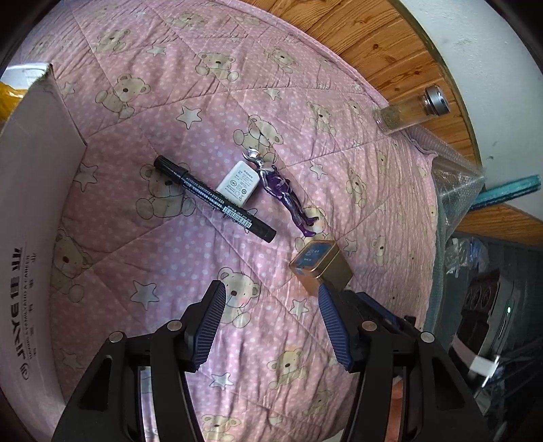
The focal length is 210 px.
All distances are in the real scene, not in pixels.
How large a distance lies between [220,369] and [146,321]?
9.6 centimetres

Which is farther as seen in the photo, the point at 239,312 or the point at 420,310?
the point at 420,310

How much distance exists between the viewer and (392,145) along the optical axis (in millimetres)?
431

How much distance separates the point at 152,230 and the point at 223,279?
83 millimetres

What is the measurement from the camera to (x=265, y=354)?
0.685 ft

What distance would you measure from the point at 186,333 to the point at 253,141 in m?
0.215

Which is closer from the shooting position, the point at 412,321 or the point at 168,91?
the point at 168,91

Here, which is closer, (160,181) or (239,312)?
(160,181)

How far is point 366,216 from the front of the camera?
32.8cm

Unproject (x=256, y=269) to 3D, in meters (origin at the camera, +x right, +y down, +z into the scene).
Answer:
(-0.016, 0.052, 0.218)

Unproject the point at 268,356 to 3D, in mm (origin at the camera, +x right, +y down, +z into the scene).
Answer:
(-3, 160, 210)

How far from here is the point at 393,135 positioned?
0.447 m

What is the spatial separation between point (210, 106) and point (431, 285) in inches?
28.99

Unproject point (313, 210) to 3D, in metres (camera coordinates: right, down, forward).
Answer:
(0.054, -0.013, 0.264)

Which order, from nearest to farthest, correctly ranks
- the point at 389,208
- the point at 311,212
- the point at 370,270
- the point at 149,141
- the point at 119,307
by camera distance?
the point at 119,307 → the point at 149,141 → the point at 311,212 → the point at 370,270 → the point at 389,208

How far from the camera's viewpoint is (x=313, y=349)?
24.4 centimetres

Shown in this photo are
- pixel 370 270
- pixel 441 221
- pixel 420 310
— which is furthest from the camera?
pixel 441 221

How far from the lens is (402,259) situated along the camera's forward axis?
39.1cm

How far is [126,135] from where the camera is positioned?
0.526 ft

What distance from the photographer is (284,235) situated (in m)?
0.238

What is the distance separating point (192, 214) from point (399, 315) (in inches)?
18.40

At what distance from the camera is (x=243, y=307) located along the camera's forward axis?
0.204m
